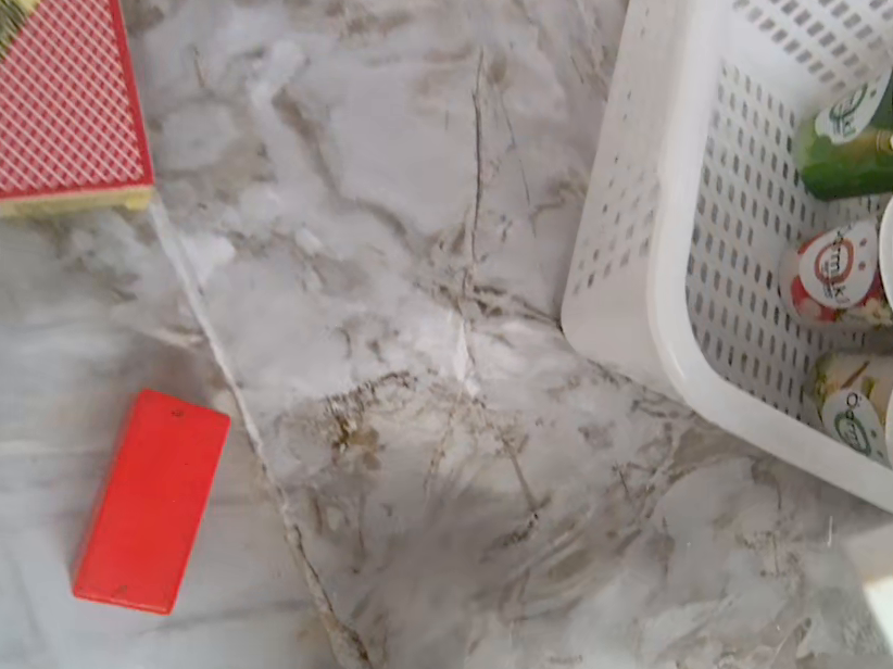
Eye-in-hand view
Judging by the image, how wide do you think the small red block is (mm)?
Roughly 28 mm
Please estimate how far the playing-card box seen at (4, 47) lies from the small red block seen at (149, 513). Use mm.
Roughly 134 mm
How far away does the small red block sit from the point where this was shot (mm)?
Roughly 212 mm
